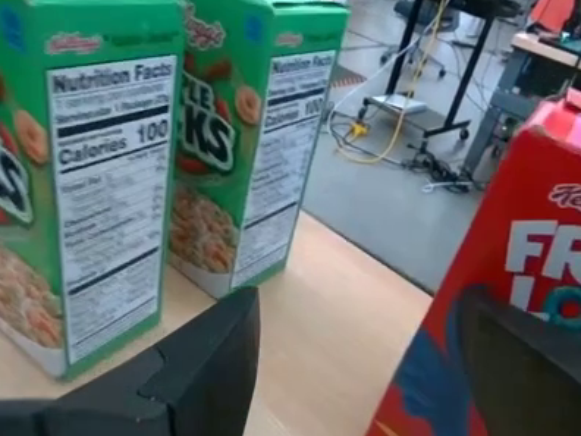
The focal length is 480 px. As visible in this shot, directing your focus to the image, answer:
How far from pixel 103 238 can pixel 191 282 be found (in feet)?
0.241

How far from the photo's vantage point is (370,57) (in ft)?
13.605

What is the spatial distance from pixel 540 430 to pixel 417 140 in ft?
10.093

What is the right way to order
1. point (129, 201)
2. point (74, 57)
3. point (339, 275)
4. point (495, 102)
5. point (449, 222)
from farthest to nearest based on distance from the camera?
point (495, 102)
point (449, 222)
point (339, 275)
point (129, 201)
point (74, 57)

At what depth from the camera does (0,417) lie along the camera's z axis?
3.5 cm

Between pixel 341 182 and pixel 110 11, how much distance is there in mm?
2281

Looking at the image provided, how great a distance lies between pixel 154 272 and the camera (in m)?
0.168

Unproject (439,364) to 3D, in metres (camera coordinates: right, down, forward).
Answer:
(0.038, 0.038, 0.118)

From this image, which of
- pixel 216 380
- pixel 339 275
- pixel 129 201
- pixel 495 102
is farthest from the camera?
pixel 495 102

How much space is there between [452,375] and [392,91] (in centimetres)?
344.9

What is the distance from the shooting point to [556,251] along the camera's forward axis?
0.092 meters

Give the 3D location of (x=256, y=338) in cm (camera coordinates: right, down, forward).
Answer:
(-0.7, 2.5, 9.9)

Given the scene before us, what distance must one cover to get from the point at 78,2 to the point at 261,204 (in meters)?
0.098

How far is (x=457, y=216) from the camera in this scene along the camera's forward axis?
233.2 centimetres

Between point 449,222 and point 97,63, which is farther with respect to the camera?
point 449,222

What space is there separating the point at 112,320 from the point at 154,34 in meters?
0.093

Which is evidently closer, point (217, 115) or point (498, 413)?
point (498, 413)

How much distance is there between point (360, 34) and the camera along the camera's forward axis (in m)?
4.600

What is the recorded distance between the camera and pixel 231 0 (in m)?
0.148

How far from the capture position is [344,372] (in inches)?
7.25

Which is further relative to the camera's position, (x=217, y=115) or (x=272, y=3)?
(x=217, y=115)

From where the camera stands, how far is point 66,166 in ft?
0.390

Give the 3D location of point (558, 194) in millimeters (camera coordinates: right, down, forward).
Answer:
(52, -5, 89)
